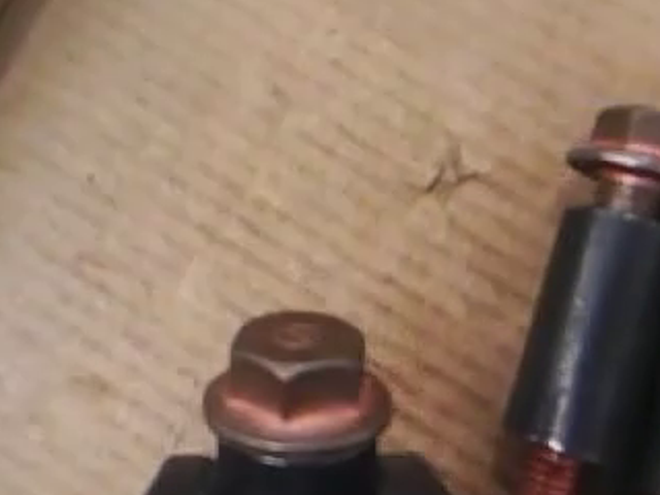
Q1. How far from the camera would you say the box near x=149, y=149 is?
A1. About 6.6 inches

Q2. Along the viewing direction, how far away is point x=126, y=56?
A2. About 6.6 inches

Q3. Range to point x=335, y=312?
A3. About 6.4 inches

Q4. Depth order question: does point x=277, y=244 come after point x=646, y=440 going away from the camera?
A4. Yes

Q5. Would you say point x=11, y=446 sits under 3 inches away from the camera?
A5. No

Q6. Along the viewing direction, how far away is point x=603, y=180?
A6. About 5.8 inches

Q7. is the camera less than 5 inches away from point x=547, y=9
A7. No

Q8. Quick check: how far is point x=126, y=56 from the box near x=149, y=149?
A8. About 0.6 inches

